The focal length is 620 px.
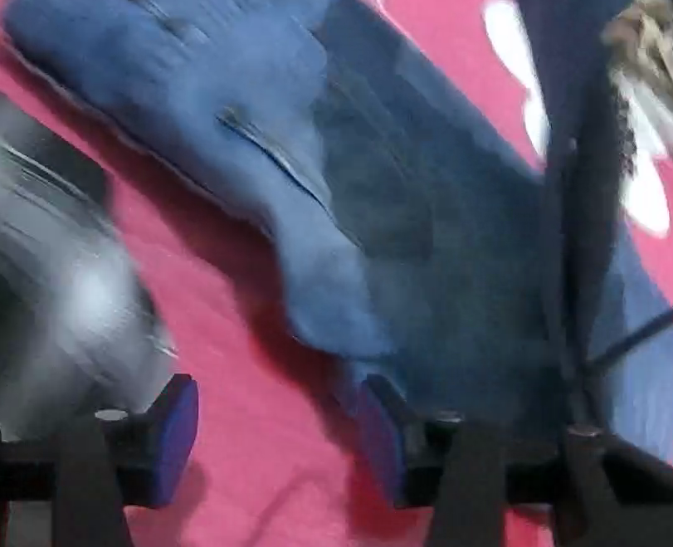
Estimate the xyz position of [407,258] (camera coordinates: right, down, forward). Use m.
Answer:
(0.031, -0.006, 0.270)

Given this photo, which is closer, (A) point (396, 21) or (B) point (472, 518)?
(B) point (472, 518)

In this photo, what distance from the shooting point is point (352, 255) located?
0.857 ft

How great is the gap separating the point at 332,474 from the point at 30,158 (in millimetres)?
179

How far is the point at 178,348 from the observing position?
0.785 ft

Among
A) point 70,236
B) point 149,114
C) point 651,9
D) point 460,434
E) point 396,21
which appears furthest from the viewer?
point 651,9

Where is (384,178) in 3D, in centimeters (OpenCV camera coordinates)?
(2.2, -4.3, 27.7)

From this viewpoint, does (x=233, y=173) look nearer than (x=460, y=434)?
No

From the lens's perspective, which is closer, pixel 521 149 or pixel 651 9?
pixel 521 149

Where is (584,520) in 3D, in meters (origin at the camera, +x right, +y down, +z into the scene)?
(0.033, 0.032, 0.070)

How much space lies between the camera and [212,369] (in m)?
0.24

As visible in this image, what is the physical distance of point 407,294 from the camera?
26.6cm

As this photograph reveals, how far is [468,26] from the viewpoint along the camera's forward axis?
0.44m

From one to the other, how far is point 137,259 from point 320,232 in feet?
0.25

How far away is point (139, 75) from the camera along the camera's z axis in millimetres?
231

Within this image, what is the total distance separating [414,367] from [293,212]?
8.4 cm

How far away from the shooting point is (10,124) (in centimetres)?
15.9

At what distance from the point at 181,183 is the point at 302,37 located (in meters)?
0.10

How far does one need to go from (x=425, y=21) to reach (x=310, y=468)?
315 millimetres

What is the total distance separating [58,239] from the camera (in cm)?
15.9

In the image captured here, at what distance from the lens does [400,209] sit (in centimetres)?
27.5

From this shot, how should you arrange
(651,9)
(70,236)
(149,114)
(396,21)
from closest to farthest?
(70,236) → (149,114) → (396,21) → (651,9)

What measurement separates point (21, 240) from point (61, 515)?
0.11 meters
